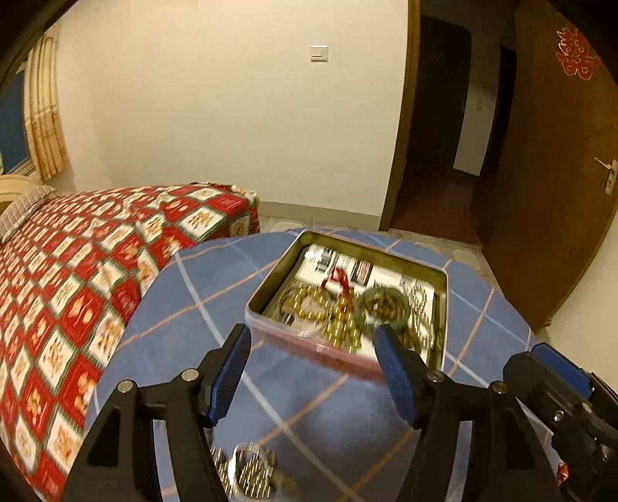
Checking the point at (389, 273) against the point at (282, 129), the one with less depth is the point at (389, 273).
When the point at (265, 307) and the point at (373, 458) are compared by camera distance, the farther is the point at (265, 307).
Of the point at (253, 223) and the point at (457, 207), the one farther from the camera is the point at (457, 207).
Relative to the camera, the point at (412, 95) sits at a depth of 0.905 metres.
